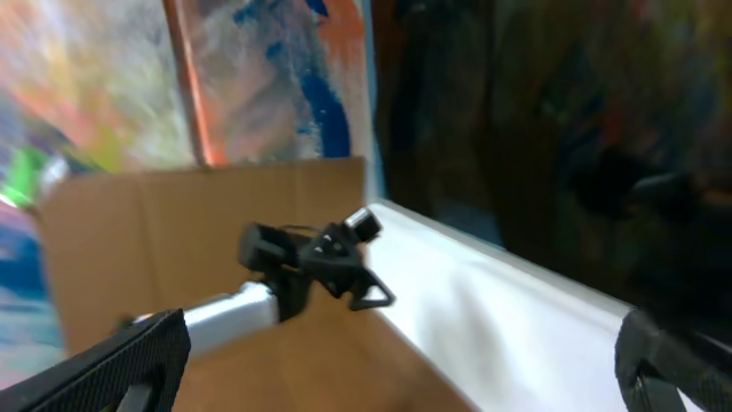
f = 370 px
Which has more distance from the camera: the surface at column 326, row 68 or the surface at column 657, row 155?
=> surface at column 326, row 68
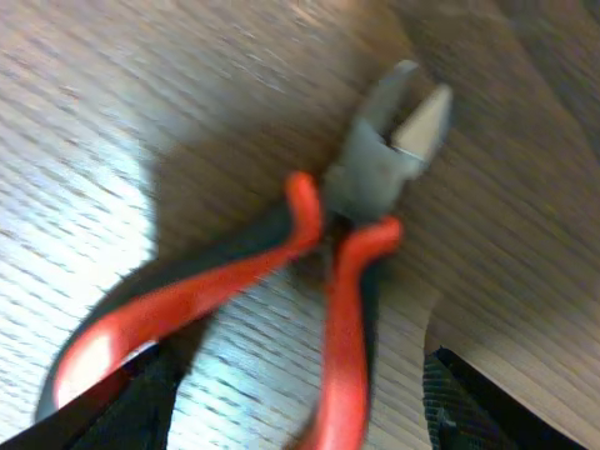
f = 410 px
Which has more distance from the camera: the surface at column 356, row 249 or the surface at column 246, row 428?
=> surface at column 246, row 428
